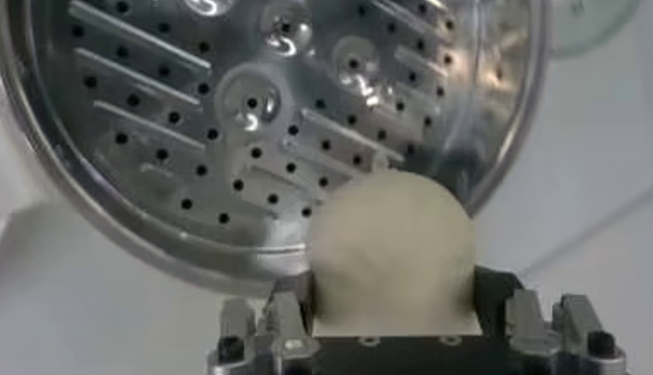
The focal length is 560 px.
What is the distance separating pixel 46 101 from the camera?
310 mm

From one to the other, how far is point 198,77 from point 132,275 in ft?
0.731

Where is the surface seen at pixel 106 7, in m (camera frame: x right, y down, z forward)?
(-0.123, -0.101, 0.320)

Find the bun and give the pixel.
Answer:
[389,249]

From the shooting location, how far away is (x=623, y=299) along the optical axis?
0.523m

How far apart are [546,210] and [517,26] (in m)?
0.329

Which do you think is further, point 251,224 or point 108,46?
point 251,224

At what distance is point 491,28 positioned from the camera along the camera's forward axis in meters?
0.376

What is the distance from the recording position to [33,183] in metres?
0.277

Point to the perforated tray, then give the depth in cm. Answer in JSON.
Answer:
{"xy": [256, 45], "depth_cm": 35.0}

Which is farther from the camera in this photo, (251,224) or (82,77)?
(251,224)

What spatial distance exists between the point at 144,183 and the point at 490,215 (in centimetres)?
38.4

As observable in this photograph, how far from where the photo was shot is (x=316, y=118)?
368 mm

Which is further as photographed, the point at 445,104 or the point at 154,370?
the point at 154,370

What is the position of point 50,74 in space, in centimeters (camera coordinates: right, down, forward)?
(-15.1, -6.3, 31.7)

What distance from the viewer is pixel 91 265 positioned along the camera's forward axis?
1.579 feet

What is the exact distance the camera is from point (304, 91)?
1.193ft

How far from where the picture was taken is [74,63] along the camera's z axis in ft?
1.053

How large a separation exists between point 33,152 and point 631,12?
622mm
